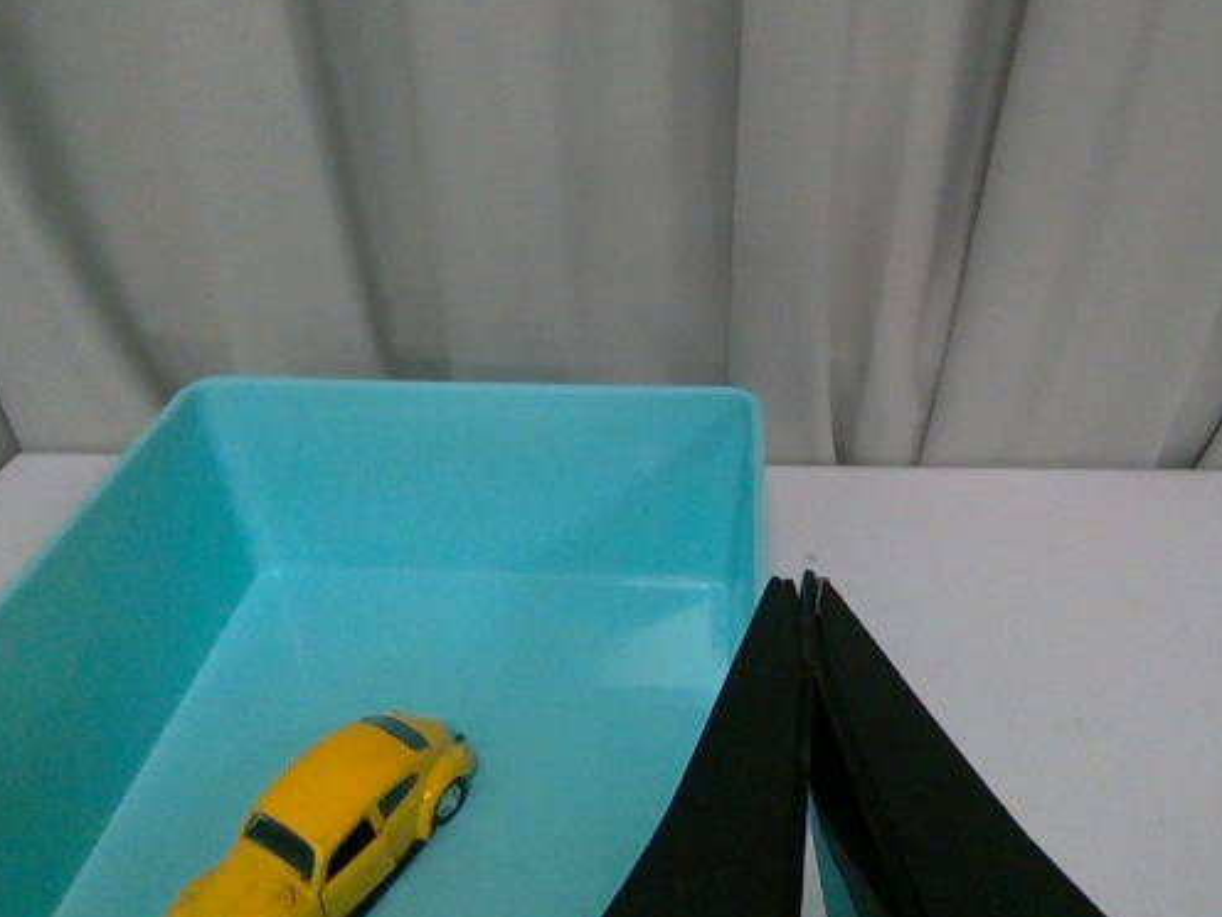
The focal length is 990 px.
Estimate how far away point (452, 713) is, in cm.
38.6
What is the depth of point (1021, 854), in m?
0.06
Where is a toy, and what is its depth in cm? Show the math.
Position in the image: (383, 782)
Edges: (261, 796), (371, 895)
Apparent size = sqrt((371 - 261)^2 + (895 - 796)^2) = 148 px
Actual size: about 4.7 cm
Depth = focal length * actual size / apparent size = 990 * 4.7 / 148 = 31.4 cm
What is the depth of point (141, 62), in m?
0.41
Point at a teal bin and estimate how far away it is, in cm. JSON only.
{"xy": [526, 565], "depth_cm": 45.0}
